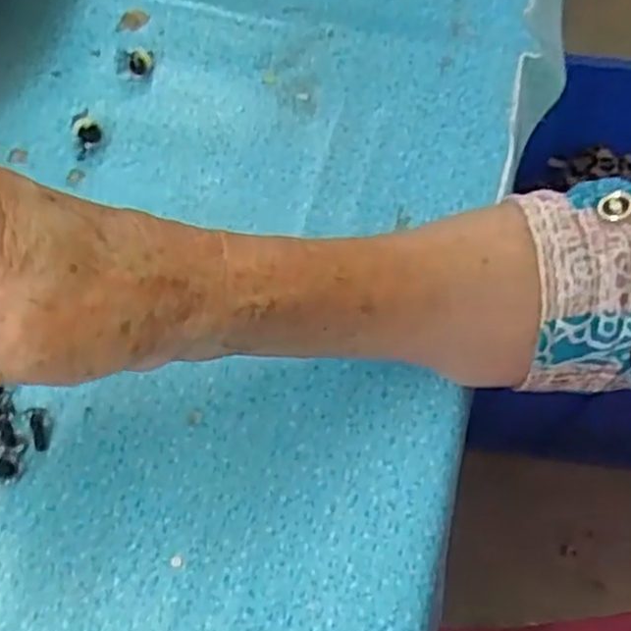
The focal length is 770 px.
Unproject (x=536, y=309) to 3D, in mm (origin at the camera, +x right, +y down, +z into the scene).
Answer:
(80, -2, 294)

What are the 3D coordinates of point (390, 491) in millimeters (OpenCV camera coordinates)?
(29, 68, 300)

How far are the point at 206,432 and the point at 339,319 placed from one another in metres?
0.081

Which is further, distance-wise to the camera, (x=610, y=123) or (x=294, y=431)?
(x=610, y=123)

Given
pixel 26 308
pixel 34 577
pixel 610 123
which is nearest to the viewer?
pixel 26 308

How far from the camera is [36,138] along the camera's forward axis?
15.07 inches

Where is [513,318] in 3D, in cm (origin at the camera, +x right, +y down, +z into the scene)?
(7.2, 0.2, 29.3)

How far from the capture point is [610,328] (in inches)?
11.97

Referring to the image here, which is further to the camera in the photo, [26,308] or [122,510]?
[122,510]

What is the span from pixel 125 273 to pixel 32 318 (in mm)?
29

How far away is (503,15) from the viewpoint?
44.8cm

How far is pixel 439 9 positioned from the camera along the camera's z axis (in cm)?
45.1

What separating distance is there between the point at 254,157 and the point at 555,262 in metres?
0.161

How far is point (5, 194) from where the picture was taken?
20.5 cm

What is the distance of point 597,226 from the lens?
0.302m

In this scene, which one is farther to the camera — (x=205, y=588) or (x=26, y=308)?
(x=205, y=588)

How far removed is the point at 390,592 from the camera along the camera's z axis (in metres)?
0.280

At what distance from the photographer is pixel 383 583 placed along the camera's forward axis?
281 millimetres

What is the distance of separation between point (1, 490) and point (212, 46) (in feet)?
0.859

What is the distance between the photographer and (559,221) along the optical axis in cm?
30.2

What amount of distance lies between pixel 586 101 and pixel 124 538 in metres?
1.012

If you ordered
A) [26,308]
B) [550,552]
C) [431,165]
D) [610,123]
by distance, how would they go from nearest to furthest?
[26,308], [431,165], [550,552], [610,123]

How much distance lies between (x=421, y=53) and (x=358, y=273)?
206mm
